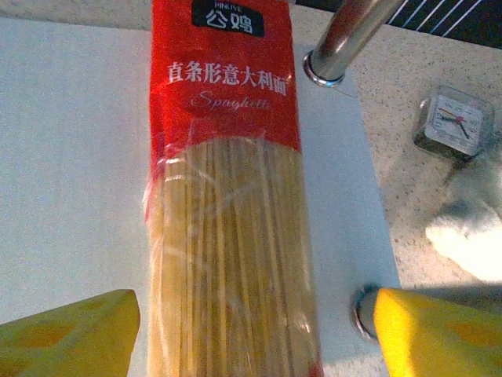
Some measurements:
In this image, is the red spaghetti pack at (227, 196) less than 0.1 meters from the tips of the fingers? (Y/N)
Y
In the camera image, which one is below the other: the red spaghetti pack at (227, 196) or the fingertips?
the fingertips
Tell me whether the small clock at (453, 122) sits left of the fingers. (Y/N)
N
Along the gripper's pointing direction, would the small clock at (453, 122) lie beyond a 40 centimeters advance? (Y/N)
N
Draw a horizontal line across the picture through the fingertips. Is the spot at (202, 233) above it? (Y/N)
Y
